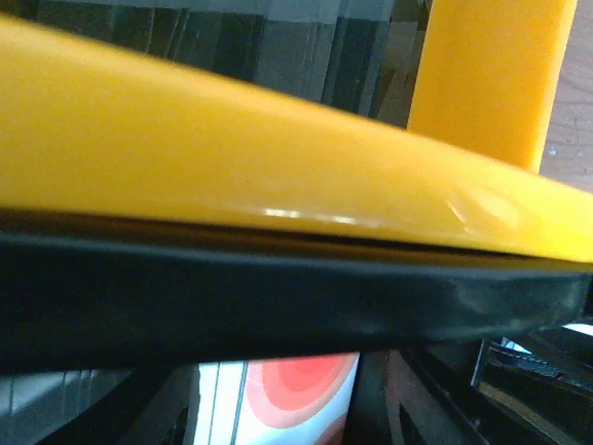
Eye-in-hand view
the spot at x=359, y=107 depth value (m) = 0.124
less depth (the spot at x=261, y=259 vs the spot at x=385, y=97) = spot at x=261, y=259
the spot at x=263, y=256 camera range (m) = 0.043
range to the spot at x=218, y=377 (m) = 0.120
the spot at x=17, y=349 z-depth (m) = 0.035
